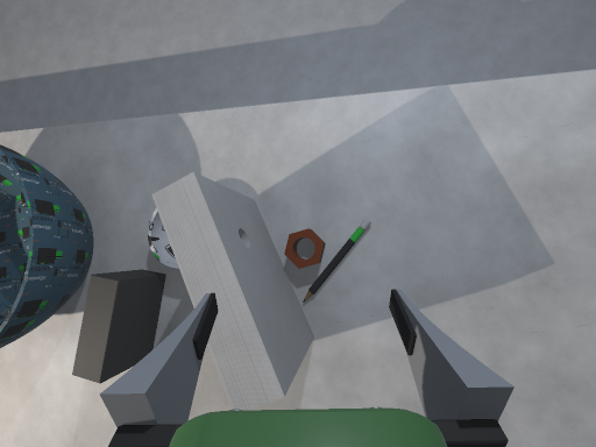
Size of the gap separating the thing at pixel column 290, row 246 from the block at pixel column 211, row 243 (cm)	1.1cm
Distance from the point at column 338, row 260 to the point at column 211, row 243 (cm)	15.0cm
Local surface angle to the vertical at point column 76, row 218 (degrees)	23 degrees
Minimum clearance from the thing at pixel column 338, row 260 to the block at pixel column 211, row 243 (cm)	0.5cm
